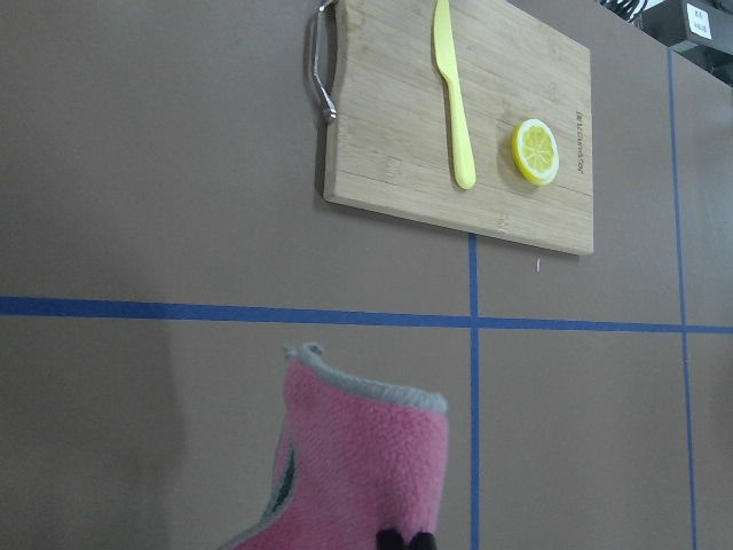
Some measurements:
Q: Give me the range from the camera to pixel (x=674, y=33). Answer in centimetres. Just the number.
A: 89.0
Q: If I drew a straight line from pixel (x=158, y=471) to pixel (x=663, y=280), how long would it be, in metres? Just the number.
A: 0.633
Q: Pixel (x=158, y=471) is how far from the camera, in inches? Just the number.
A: 12.5
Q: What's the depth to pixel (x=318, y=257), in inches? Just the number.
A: 15.6
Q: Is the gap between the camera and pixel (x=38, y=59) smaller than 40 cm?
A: yes
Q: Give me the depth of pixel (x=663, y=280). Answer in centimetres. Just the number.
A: 68.3
